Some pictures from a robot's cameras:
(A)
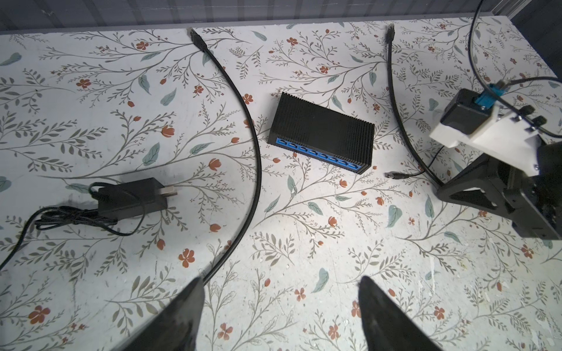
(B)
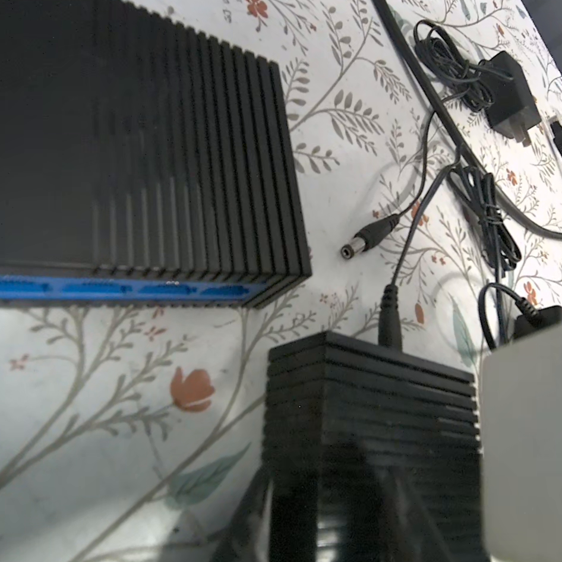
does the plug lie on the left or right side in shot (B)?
Right
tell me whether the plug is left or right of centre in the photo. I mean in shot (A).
Left
